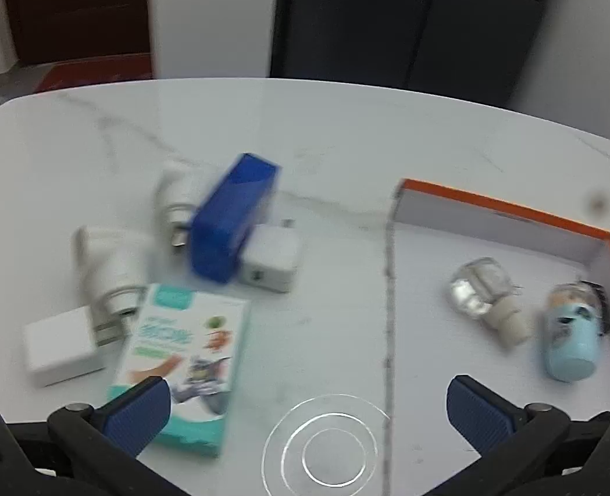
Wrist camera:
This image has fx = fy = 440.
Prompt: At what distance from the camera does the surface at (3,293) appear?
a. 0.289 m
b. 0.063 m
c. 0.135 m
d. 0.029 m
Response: a

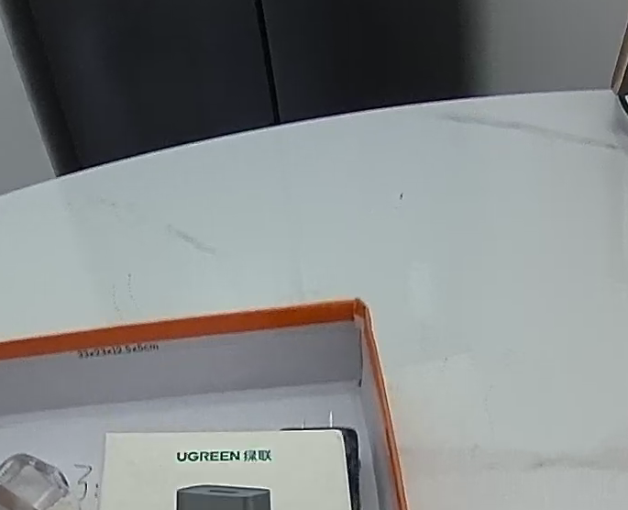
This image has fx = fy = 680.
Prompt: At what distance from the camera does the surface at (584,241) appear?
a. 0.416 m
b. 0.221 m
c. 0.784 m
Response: a

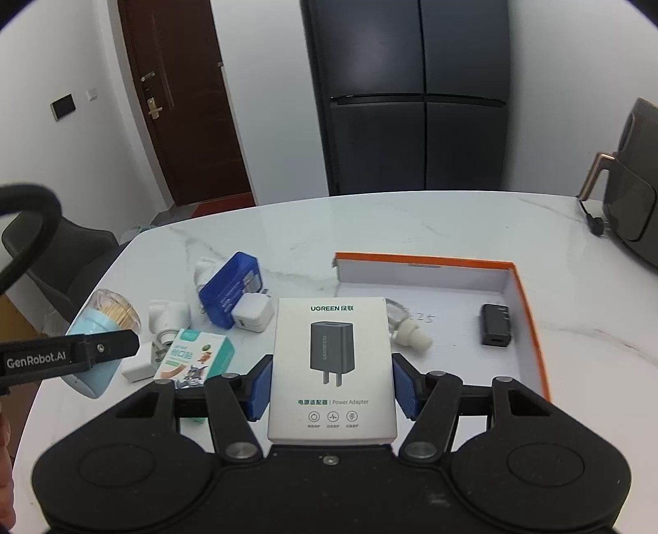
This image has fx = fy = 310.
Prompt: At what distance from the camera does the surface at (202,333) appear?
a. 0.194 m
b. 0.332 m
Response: b

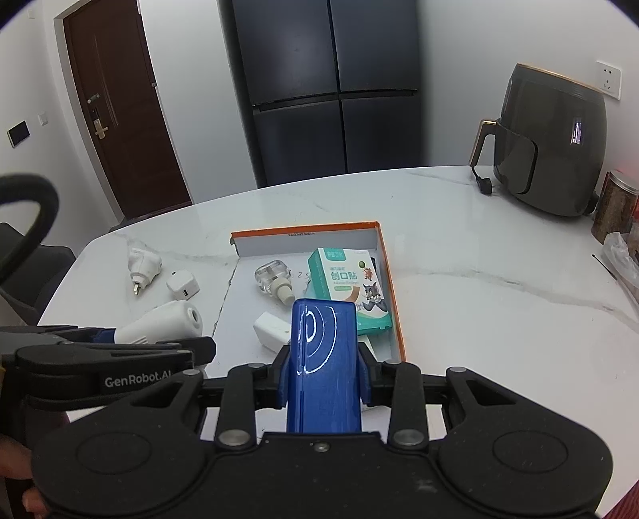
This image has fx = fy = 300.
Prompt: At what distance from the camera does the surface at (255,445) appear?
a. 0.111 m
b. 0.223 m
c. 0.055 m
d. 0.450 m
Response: c

